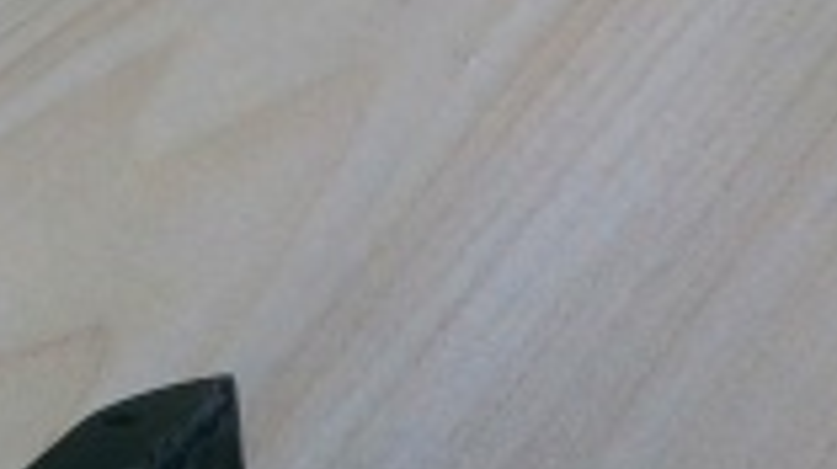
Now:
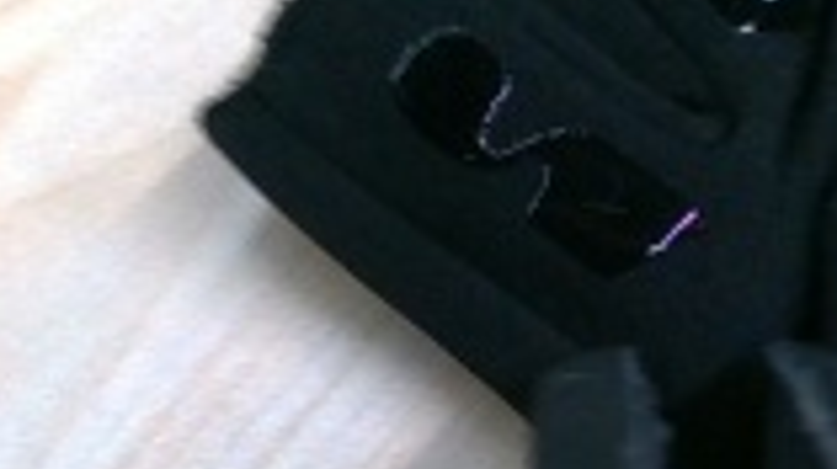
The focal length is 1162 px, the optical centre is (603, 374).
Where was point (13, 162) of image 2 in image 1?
[159, 122]
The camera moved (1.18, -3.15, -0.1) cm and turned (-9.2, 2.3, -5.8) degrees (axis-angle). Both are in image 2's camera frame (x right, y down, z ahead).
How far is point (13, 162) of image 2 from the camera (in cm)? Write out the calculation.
In image 1: (159, 122)
Lens distortion: small
Corrected for the turn = (159, 122) rotated by (9.2, -2.3, 5.8) degrees = (119, -138)
Disparity in y = -138 − 162 = -300 px
Pixels from centre = -138 − 374 = -512 px
Depth = (focal length × move down − pixels from centre × move ahead) / disparity = (1162 × (-3.15) − (-512) × (-0.1)) / (-300) = (-3660.3 − 51.2) / (-300) = -3711.5 / (-300) = 12.4 cm
